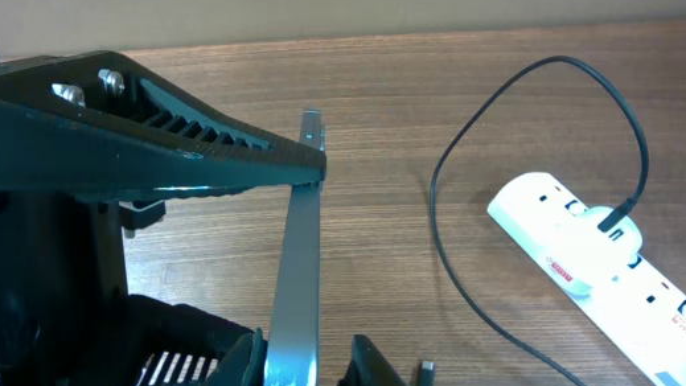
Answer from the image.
Prompt: how far is the phone @ (299, 265) off the gripper centerline, left or right? Use centimeters. Number only. Count right as positive.
Response: -0.1

Prompt: I'd like to know the vertical offset, gripper frame, from my fingers' line to the phone @ (299, 265). Use centimeters. Number only. Positive means up.
Response: +1.8

Prompt: Depth estimate for the phone @ (299, 265), please. Use centimeters. Number only.
Response: 9.5

